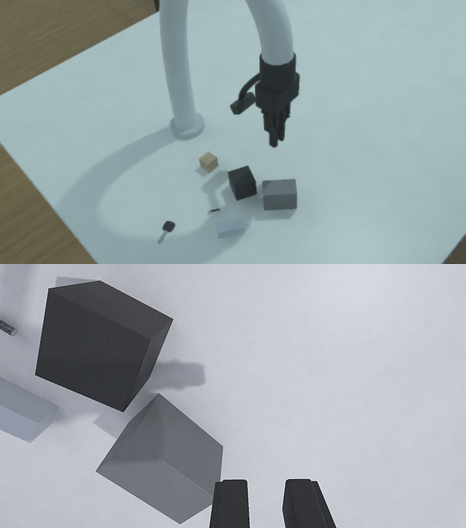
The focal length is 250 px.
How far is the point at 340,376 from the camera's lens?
0.18 meters

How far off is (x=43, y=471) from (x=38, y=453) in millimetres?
23

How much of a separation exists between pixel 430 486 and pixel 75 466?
33.7 cm

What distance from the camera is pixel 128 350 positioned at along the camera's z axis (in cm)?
12.6

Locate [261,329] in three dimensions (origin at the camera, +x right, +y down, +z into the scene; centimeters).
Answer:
(2.0, -4.5, 16.8)

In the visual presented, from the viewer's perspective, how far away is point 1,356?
182 mm

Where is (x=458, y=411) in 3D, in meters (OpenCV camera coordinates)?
(0.178, 0.012, 0.195)

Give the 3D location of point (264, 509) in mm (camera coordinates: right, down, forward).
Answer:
(33, 117, 257)

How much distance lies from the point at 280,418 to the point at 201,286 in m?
0.12

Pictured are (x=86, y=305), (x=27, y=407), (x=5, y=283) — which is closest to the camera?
(x=86, y=305)

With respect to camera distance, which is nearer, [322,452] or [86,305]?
[86,305]

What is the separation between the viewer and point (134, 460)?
0.15m

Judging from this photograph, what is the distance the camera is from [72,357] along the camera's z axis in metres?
0.13

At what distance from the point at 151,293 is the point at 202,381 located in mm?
68

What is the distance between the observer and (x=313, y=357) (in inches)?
6.96

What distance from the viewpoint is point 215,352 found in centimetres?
17.7

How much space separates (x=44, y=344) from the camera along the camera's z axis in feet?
0.41

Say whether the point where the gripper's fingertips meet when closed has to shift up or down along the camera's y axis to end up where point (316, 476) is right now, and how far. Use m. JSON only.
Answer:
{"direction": "down", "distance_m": 0.039}

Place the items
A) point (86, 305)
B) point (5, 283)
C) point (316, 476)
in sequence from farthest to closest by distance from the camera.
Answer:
point (316, 476)
point (5, 283)
point (86, 305)

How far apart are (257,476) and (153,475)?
110 mm

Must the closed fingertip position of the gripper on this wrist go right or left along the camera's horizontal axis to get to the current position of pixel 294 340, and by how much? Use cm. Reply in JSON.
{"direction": "right", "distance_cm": 3.1}

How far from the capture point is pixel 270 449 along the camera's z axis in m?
0.22

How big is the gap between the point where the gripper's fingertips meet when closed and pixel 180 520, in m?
0.12

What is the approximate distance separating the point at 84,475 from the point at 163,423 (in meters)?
0.13

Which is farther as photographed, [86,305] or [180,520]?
[180,520]

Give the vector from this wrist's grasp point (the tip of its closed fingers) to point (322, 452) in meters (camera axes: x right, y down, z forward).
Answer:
(0.068, 0.014, 0.129)
